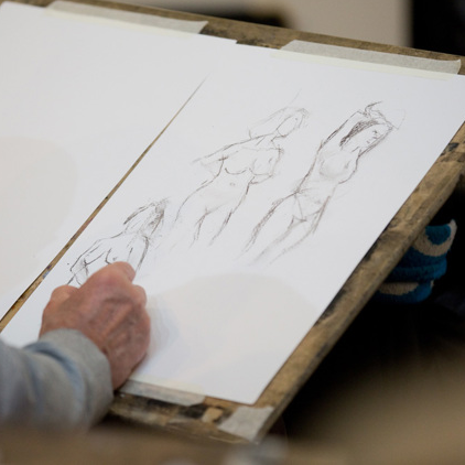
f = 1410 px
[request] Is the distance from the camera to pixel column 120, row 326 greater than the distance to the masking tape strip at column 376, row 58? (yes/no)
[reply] no
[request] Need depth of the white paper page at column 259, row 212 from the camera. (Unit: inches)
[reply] 54.0 inches
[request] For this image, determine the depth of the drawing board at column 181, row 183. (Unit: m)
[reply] 1.418 metres
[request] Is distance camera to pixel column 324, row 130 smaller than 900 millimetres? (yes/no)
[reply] no
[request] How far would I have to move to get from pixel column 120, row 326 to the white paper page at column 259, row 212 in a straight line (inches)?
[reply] 7.6 inches
